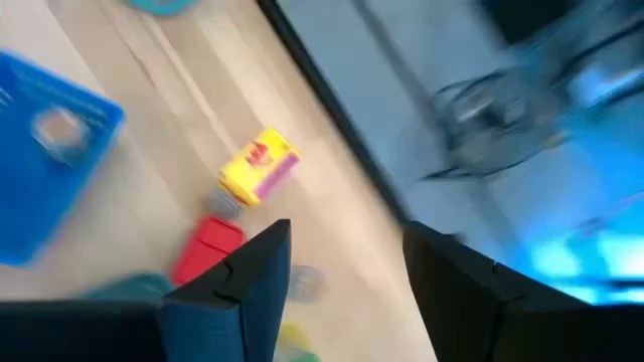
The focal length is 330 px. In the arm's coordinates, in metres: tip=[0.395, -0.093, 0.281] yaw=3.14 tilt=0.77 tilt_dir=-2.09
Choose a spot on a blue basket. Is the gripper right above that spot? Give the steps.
Blue basket: at (43, 181)
Going straight down, the gripper lands at: (216, 264)
Gap right in the picture ≈ -0.168 m
Gap up in the picture ≈ 0.073 m
Picture right, in the arm's axes = (cos(yaw), sin(yaw)) = (cos(3.14), sin(3.14)) = (-1.000, 0.002)
Picture up, in the arm's axes = (-sin(yaw), cos(yaw)) = (-0.002, -1.000)
Move = gap right · picture right + gap up · picture up = -0.168 · (-1.000, 0.002) + 0.073 · (-0.002, -1.000) = (0.168, -0.073) m
Target = tip + move = (0.395, -0.093) + (0.168, -0.073) = (0.563, -0.166) m
Distance to move = √(0.168² + (-0.073)²) = 0.183 m
Lined up (within 0.02 m)? 0.183 ≥ 0.02, so no
